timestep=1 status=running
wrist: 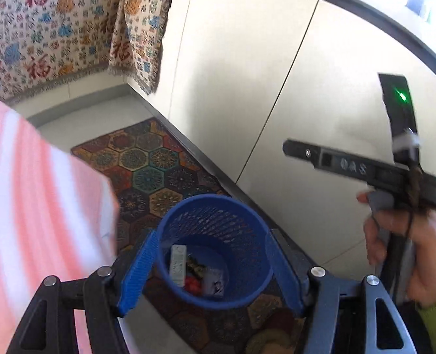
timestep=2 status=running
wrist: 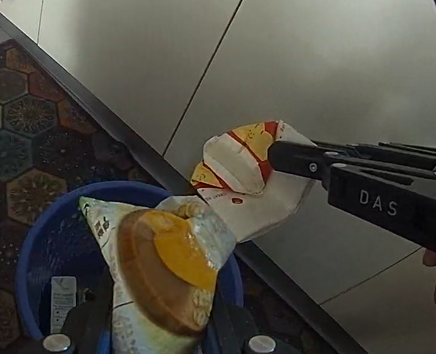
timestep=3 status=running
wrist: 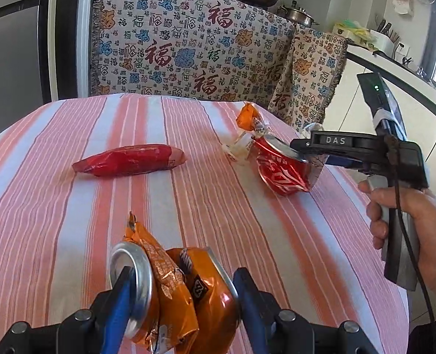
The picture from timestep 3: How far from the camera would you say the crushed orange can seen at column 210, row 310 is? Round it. That's 8 cm.
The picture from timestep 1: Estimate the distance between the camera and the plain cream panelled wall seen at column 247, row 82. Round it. That's 48 cm.
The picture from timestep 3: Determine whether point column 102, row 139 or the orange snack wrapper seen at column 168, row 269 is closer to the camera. That's the orange snack wrapper seen at column 168, row 269.
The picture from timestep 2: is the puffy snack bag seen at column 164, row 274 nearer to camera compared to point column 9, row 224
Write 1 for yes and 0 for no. 1
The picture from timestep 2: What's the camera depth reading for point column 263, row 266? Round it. Around 65 cm.
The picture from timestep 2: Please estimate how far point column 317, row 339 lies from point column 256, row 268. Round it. It comes to 21 cm.
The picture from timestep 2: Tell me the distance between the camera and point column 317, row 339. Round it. Somewhere near 66 cm.
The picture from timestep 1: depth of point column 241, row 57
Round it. Somewhere near 45 cm.
